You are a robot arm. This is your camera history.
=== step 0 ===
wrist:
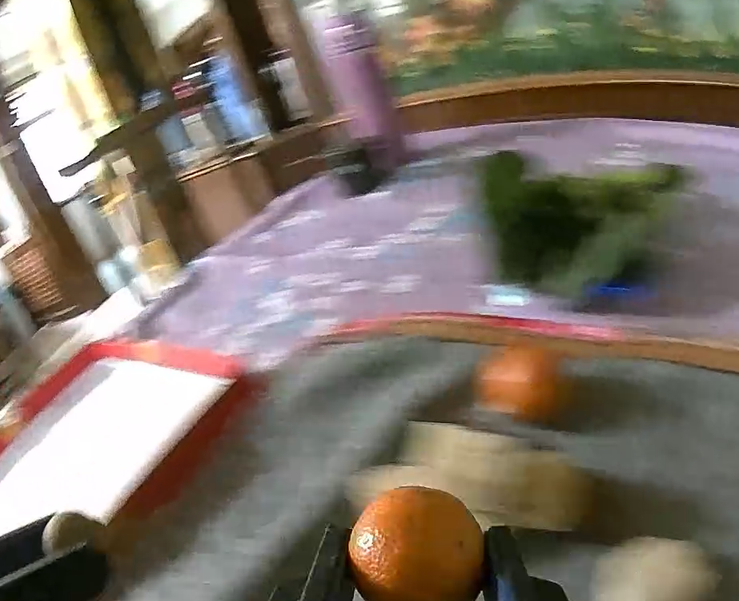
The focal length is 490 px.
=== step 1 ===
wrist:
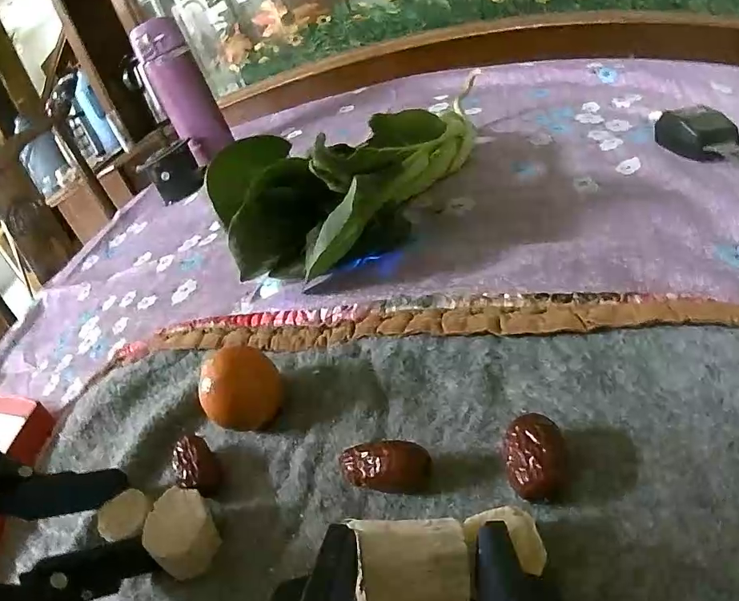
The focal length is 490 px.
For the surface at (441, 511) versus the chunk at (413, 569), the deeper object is the surface at (441, 511).
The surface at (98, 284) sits 45.1 cm from the camera.
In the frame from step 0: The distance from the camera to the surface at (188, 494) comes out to 23.3 cm.
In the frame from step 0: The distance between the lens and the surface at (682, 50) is 95.7 cm.
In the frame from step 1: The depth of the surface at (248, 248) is 27.9 cm.
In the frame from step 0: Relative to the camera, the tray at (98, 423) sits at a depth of 33.9 cm.
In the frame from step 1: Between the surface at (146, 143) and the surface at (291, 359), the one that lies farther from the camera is the surface at (146, 143).
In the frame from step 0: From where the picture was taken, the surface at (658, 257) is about 28.5 cm away.
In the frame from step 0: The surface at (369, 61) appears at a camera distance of 58.4 cm.
